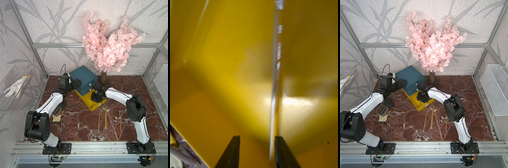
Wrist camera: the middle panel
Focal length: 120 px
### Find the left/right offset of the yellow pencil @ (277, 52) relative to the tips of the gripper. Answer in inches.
Right by 0.7 inches.

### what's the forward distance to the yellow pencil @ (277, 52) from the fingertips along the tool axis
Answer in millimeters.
43 millimeters.

